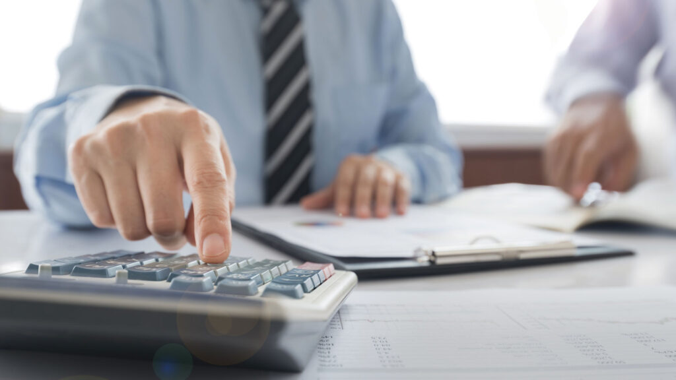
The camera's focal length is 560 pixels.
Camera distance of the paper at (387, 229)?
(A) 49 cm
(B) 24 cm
A
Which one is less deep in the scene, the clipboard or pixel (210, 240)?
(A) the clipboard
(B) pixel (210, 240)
B
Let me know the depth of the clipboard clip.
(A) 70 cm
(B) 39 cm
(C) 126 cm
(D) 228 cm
B
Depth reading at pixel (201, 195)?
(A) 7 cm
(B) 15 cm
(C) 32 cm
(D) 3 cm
C
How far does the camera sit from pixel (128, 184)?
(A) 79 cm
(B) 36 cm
B
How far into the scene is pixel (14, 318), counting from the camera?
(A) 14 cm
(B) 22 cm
B
